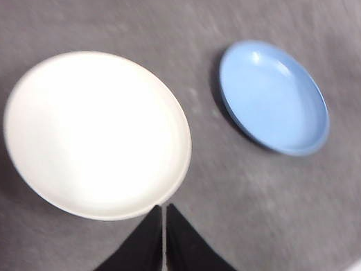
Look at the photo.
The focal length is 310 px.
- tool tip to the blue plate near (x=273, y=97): 17 inches
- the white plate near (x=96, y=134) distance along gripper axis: 9 inches
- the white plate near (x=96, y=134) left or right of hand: left
